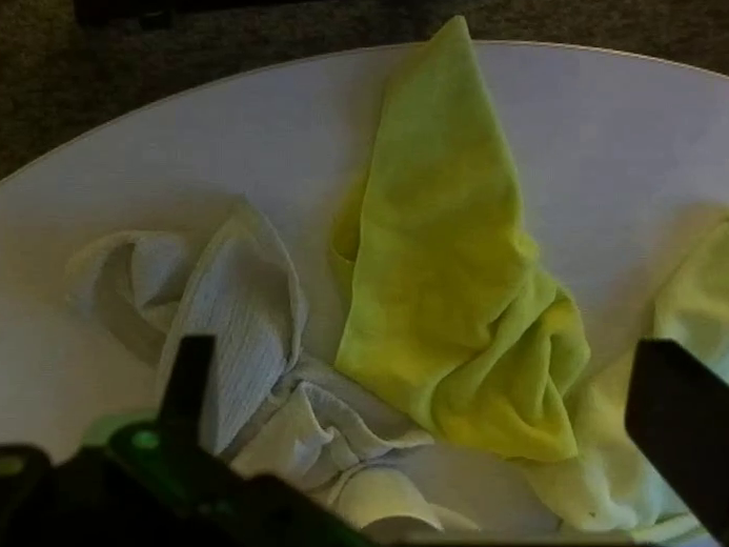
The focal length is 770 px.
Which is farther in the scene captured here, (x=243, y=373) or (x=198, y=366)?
(x=243, y=373)

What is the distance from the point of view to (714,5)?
51.07 inches

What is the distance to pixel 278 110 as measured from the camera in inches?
22.27

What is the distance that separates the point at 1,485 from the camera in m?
0.10

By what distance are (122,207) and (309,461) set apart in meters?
0.26

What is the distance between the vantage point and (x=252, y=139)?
1.866 feet

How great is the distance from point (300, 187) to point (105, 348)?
199mm

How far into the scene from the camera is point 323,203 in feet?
1.93

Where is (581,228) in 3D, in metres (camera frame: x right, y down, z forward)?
(0.166, -0.035, 0.619)

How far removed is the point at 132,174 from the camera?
0.56 m

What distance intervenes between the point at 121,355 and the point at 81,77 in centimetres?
82.2

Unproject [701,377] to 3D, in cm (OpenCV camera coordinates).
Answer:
(5.9, 1.8, 14.5)

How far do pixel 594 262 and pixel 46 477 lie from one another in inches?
22.43

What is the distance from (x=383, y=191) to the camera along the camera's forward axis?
584mm

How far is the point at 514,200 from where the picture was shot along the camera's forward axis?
1.887ft

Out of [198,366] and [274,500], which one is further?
[198,366]

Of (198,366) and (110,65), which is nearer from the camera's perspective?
(198,366)
